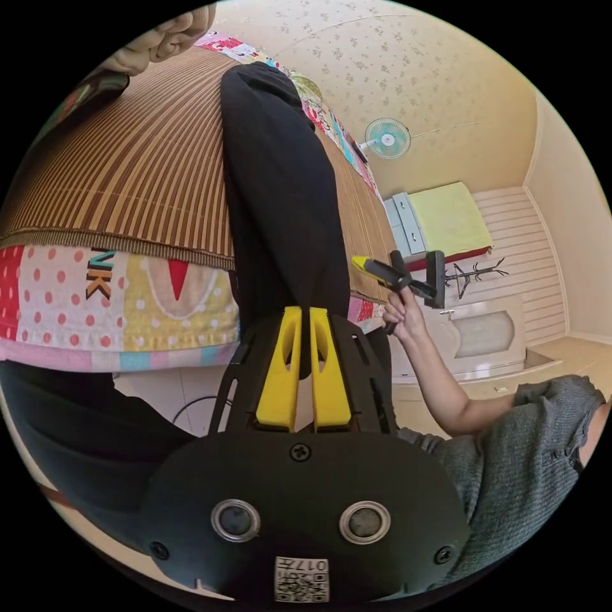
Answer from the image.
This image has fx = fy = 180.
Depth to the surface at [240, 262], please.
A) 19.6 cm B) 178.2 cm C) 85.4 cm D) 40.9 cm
A

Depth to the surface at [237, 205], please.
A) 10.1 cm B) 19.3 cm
B

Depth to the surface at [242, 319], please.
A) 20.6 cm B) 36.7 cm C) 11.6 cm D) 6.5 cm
A

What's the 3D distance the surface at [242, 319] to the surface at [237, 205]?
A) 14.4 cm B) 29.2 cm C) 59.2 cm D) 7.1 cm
A

